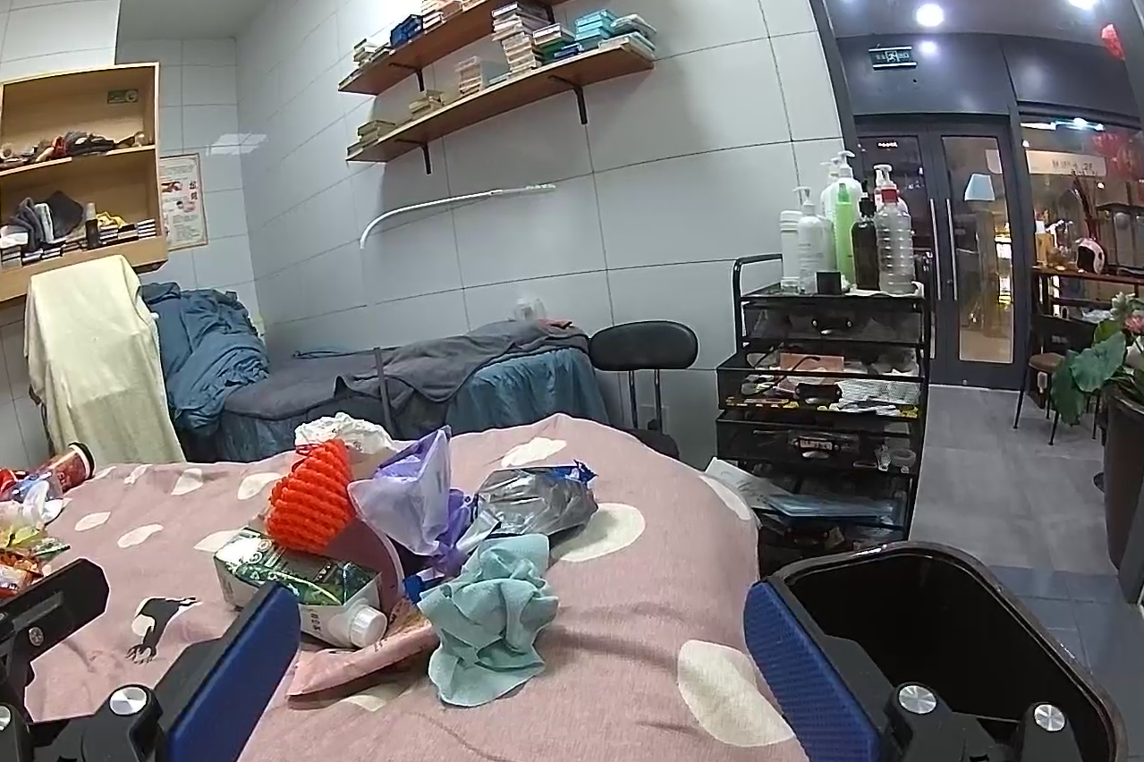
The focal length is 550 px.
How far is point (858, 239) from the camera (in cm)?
77.9
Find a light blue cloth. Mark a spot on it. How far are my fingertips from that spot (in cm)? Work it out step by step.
Where the fingertips would meet: pixel (524, 584), depth ≈ 12.9 cm
Light blue cloth: pixel (487, 613), depth ≈ 24.3 cm
Forward = object depth - fingertip depth = 24.3 - 12.9 = 11.4 cm
Right of the fingertips ≈ -1.6 cm
Down from the fingertips ≈ 4.7 cm
Total distance = √(forward² + right² + down²) = √(11.4² + (-1.6)² + 4.7²) = 12.4 cm
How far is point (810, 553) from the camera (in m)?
0.760
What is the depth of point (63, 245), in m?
1.441
